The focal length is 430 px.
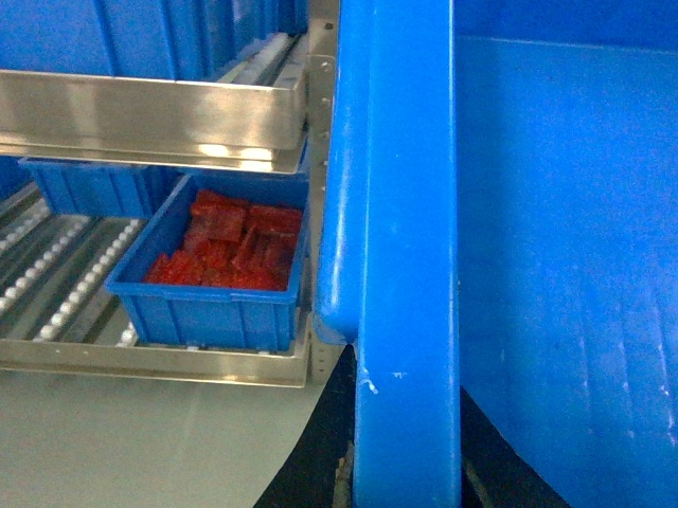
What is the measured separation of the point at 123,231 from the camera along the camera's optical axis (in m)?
1.205

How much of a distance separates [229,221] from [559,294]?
0.988 meters

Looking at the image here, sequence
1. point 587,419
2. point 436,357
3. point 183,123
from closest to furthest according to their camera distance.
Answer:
point 436,357 < point 587,419 < point 183,123

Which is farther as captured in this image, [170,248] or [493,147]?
[170,248]

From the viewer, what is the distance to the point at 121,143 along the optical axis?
1.775 ft

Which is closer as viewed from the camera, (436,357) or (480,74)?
(436,357)

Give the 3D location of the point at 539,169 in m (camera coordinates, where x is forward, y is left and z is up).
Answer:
(0.250, -0.112, 0.055)

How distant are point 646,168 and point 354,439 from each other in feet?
0.897

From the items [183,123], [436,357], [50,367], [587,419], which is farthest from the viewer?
[50,367]

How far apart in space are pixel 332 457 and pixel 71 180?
4.549ft

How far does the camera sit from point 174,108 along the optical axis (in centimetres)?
51.1

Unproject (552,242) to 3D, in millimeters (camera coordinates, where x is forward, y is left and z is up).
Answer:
(239, -114, 12)

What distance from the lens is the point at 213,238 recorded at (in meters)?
1.072

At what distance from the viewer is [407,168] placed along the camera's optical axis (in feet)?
0.230

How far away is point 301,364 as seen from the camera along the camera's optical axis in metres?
0.908

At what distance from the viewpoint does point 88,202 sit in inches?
48.22

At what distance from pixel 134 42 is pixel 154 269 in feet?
1.876

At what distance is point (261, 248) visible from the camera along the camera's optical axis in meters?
1.086

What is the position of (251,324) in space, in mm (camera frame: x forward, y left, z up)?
(873, 198, -124)

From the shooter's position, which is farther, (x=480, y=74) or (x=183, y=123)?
(x=183, y=123)

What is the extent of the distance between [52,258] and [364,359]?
4.255 feet

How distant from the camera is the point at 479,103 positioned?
0.851ft

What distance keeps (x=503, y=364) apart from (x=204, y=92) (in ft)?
1.475
